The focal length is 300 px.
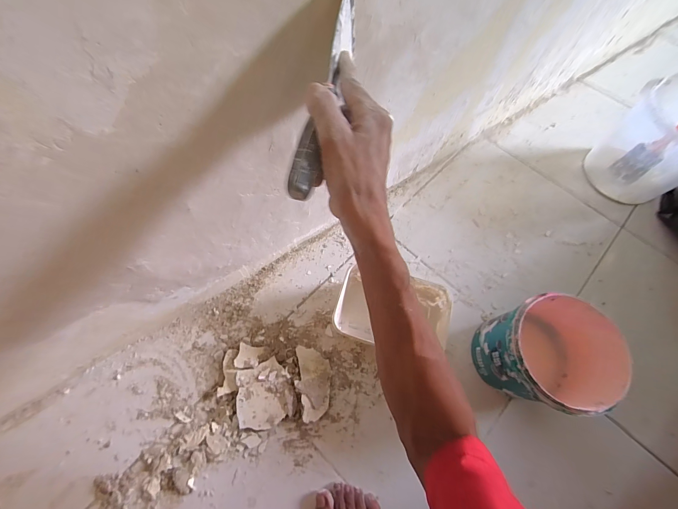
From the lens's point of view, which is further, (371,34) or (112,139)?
(371,34)

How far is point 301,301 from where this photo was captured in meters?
0.601

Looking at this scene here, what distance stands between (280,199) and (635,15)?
3.761 ft

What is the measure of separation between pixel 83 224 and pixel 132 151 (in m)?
0.093

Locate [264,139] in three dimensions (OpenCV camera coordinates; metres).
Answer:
(-0.087, -0.133, 0.347)

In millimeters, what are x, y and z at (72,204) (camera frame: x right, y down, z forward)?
(-244, -46, 272)

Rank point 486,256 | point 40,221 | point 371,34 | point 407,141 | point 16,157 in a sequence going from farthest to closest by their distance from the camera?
point 486,256 → point 407,141 → point 371,34 → point 40,221 → point 16,157

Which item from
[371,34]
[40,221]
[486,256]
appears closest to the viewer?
[40,221]

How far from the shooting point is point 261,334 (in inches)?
22.30

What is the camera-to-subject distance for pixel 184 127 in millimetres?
280

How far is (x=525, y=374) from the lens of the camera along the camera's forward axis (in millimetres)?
413

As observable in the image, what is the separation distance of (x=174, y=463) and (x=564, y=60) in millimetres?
1202

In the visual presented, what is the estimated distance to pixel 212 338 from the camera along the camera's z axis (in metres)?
0.568

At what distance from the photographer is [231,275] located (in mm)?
568

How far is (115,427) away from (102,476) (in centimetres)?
7.0

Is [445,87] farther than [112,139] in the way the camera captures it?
Yes

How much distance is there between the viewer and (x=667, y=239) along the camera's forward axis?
724 mm

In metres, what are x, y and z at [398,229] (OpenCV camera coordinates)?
(0.134, -0.056, 0.675)

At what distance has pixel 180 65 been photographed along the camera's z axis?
23.8 cm

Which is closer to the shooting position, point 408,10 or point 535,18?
point 408,10

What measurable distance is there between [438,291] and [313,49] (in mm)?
426

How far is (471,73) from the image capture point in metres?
0.520

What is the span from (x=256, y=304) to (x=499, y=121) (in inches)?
30.61
